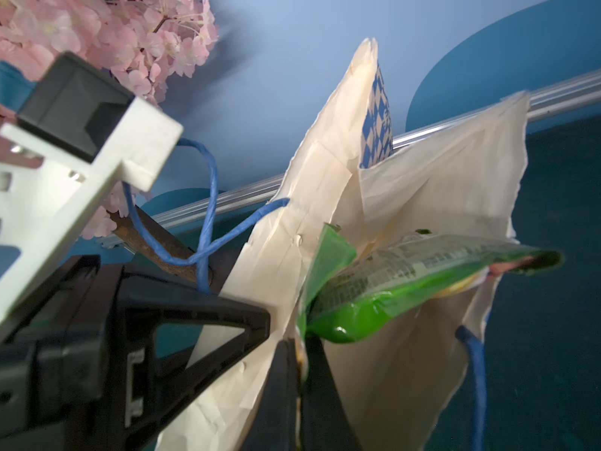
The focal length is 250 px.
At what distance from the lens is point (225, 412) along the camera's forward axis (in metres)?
0.15

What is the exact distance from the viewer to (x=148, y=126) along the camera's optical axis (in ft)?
0.35

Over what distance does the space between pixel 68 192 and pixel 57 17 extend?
0.746ft

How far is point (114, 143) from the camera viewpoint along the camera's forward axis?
101 mm

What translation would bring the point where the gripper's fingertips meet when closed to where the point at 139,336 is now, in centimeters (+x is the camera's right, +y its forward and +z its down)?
(-6.8, 1.4, -0.1)

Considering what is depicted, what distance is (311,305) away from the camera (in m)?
0.10

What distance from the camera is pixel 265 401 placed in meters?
0.07

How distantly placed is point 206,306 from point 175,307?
0.02 metres

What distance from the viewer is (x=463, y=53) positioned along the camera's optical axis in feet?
1.27

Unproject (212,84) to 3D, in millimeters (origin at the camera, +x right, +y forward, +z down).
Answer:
(-156, 430, -232)

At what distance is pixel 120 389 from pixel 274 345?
8.4 centimetres

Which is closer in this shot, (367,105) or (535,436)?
(367,105)

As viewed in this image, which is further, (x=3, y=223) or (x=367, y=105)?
(x=367, y=105)

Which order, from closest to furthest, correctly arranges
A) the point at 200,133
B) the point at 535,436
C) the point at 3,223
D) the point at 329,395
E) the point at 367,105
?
the point at 329,395 → the point at 3,223 → the point at 367,105 → the point at 535,436 → the point at 200,133

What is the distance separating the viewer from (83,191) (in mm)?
96

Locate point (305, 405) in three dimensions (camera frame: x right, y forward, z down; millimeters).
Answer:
(1, 66, 42)

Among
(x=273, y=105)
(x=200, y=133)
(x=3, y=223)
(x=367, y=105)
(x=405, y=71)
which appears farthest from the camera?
(x=200, y=133)

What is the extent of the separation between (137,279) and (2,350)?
4.7 cm

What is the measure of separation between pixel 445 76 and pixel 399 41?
0.10m

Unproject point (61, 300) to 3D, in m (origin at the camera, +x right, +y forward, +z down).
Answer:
(-0.091, 0.092, 0.026)

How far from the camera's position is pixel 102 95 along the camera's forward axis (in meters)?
0.10

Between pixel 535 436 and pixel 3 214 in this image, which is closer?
pixel 3 214

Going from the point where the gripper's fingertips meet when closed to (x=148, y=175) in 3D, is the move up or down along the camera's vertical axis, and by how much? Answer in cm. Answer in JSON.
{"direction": "up", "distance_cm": 6.8}

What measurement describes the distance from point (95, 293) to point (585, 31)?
0.62m

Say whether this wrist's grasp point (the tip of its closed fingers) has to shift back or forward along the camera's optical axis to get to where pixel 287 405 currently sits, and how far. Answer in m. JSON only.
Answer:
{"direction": "back", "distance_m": 0.030}

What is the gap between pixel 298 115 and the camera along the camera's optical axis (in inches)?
18.40

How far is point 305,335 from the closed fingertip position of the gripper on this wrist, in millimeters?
16
